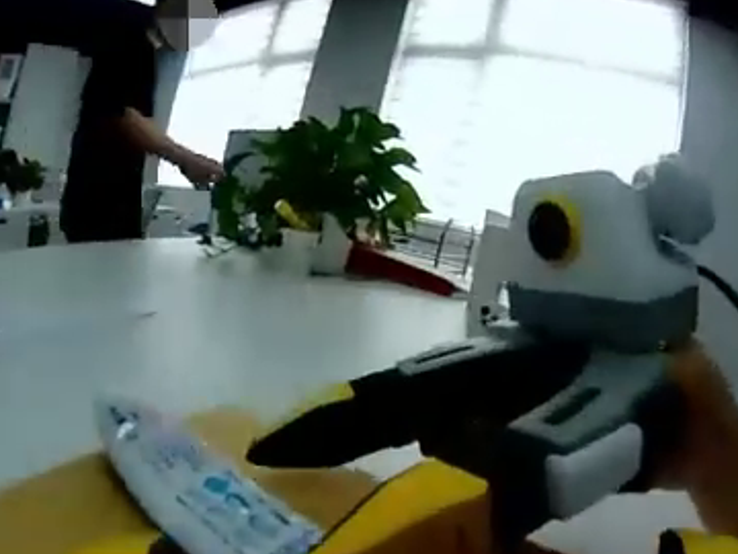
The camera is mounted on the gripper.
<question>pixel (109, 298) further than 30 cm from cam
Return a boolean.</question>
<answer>True</answer>
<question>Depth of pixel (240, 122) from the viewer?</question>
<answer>It's about 323 cm away.</answer>
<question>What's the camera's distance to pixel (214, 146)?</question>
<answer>Somewhere near 338 cm.</answer>
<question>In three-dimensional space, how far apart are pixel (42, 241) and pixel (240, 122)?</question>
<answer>Looks like 191 cm.</answer>
